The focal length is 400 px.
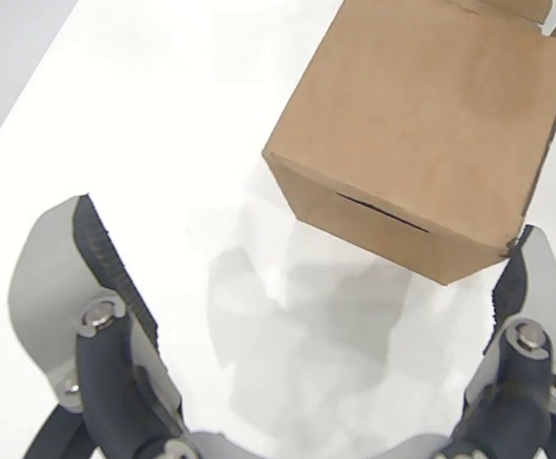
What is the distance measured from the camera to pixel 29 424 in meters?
0.20

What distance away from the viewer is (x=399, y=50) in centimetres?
12.0

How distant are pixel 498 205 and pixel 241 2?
0.21 metres

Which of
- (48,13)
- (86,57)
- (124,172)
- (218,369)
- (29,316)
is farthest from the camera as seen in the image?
(48,13)

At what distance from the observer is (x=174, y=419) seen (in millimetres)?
77

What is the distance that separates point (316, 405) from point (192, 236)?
0.10 metres

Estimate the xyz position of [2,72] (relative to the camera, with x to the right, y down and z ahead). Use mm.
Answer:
(-754, -429, 1099)

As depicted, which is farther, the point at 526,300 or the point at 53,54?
the point at 53,54

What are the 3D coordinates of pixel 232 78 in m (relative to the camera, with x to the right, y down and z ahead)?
(-0.026, -0.087, 0.225)

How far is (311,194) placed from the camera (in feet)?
0.46

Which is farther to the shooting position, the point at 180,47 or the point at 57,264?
the point at 180,47

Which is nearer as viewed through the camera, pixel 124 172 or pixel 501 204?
pixel 501 204

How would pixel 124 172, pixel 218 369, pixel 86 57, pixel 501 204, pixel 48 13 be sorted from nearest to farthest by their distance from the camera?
pixel 501 204 < pixel 218 369 < pixel 124 172 < pixel 86 57 < pixel 48 13

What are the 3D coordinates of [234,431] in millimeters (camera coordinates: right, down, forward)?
(-19, 89, 180)

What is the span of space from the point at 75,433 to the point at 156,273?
4.85 inches

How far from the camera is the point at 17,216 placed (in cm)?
22.8

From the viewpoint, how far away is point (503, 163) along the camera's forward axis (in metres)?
0.11

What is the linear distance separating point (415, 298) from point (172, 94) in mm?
174

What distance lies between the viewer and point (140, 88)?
23.4cm

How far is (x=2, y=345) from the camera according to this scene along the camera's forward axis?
0.21 metres

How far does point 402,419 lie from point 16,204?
0.23 m

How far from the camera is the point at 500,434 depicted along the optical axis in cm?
6.3

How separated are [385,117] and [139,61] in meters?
0.18
